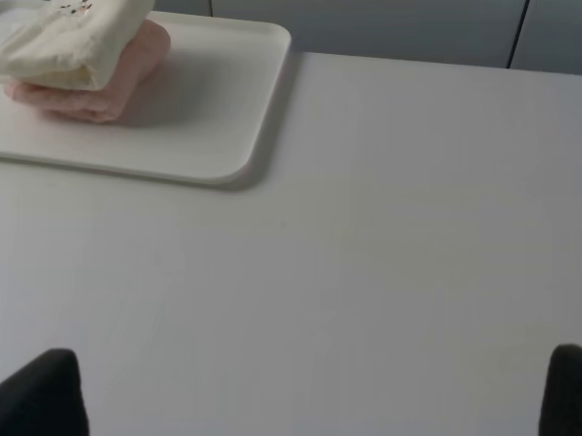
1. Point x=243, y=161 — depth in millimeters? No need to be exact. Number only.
559
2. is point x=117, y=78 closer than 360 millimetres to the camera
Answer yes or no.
No.
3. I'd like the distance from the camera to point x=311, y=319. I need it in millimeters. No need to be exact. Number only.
444
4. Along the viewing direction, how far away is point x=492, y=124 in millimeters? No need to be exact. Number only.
594
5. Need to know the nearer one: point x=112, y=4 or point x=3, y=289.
point x=3, y=289
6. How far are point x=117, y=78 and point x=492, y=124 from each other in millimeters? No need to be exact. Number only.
371
